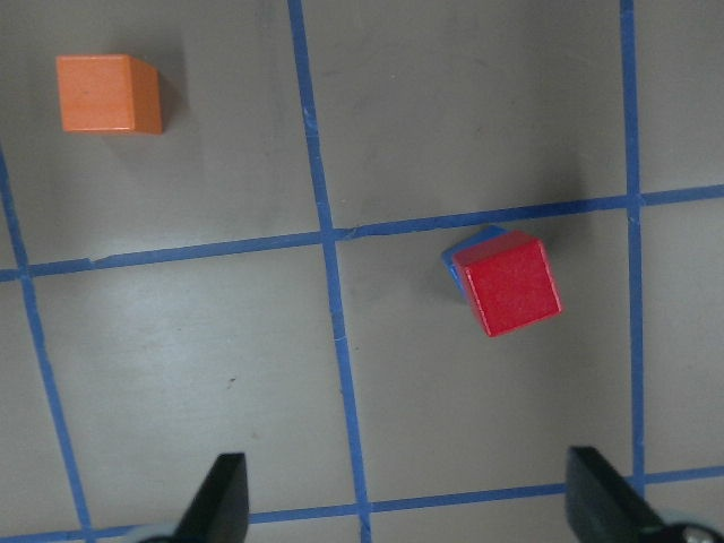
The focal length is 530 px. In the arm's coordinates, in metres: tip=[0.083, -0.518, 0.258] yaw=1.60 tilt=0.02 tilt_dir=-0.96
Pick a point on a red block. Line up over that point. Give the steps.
Red block: pixel (506, 276)
Where the gripper would land: (384, 304)
Gap right in the image ≈ 0.071 m
Gap up in the image ≈ 0.034 m
Image right, in the arm's axes = (cos(yaw), sin(yaw)) = (cos(1.60), sin(1.60)) = (-0.029, 1.000)
Image up, in the arm's axes = (-sin(yaw), cos(yaw)) = (-1.000, -0.029)
Move = gap right * image right + gap up * image up = 0.071 * (-0.029, 1.000) + 0.034 * (-1.000, -0.029) = (-0.036, 0.070) m
Goal = tip + move = (0.083, -0.518) + (-0.036, 0.070) = (0.047, -0.448) m
Length of the move = sqrt((-0.036)^2 + 0.070^2) = 0.079 m
Lined up before the move (within 0.02 m)? 0.079 >= 0.02, so no
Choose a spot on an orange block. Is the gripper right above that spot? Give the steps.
Orange block: pixel (109, 91)
Where the gripper would land: (384, 304)
Gap right in the image ≈ -0.180 m
Gap up in the image ≈ 0.157 m
Image right, in the arm's axes = (cos(yaw), sin(yaw)) = (cos(1.60), sin(1.60)) = (-0.029, 1.000)
Image up, in the arm's axes = (-sin(yaw), cos(yaw)) = (-1.000, -0.029)
Move = gap right * image right + gap up * image up = -0.180 * (-0.029, 1.000) + 0.157 * (-1.000, -0.029) = (-0.152, -0.185) m
Goal = tip + move = (0.083, -0.518) + (-0.152, -0.185) = (-0.069, -0.703) m
Length of the move = sqrt((-0.152)^2 + (-0.185)^2) = 0.239 m
Lined up (within 0.02 m)? 0.239 >= 0.02, so no
